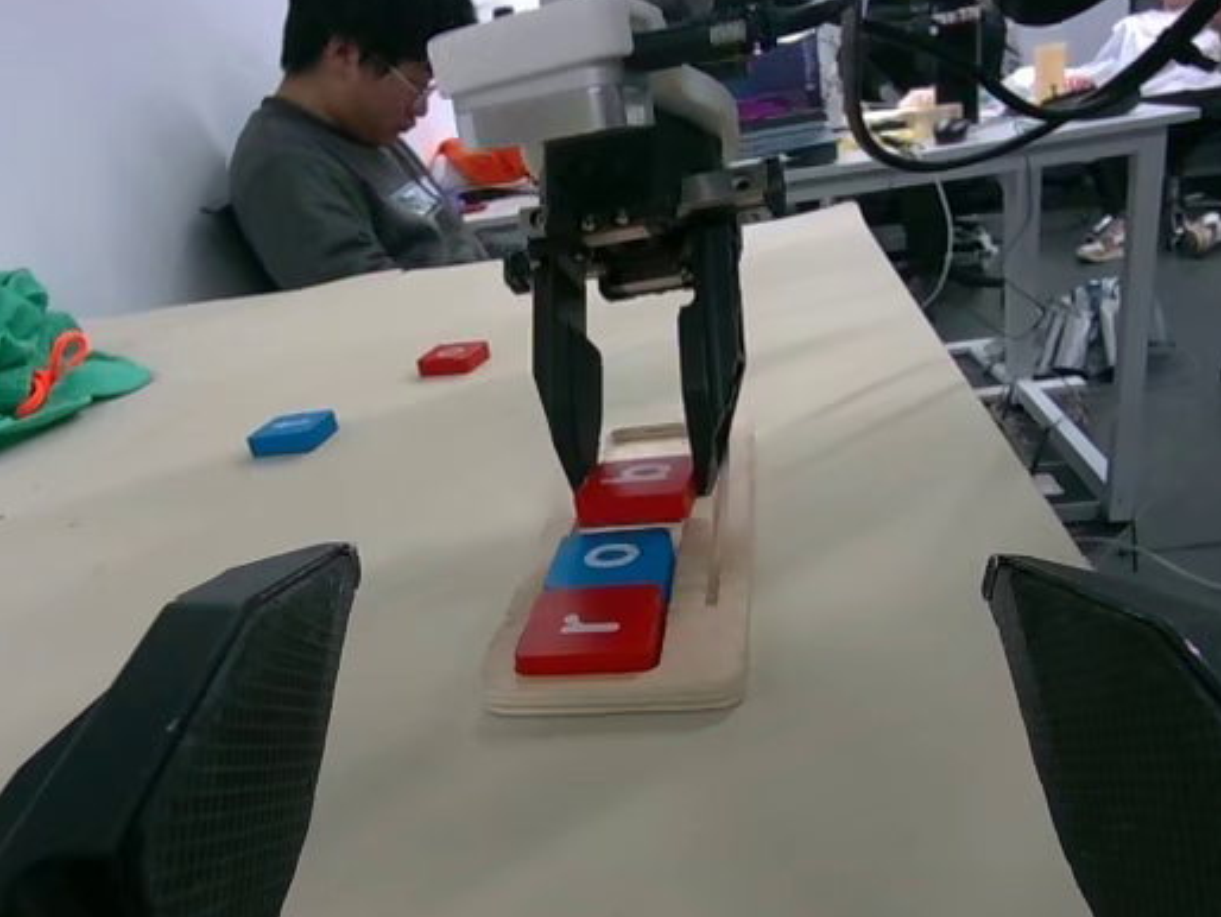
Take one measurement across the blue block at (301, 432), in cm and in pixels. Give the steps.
True size ≈ 3.7 cm
Endpoints: (247, 440), (337, 427)
Apparent size = √((337 - 247)² + (440 - 427)²) = 91 px
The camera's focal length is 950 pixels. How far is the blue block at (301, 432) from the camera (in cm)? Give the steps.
Depth = focal length × true size / apparent size = 950 × 3.7 / 91 = 38.6 cm
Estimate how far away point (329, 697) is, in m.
0.091
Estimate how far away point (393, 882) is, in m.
0.135
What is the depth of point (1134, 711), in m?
0.075
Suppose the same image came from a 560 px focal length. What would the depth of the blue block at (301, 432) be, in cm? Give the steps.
Depth = focal length × true size / apparent size = 560 × 3.7 / 91 = 22.8 cm
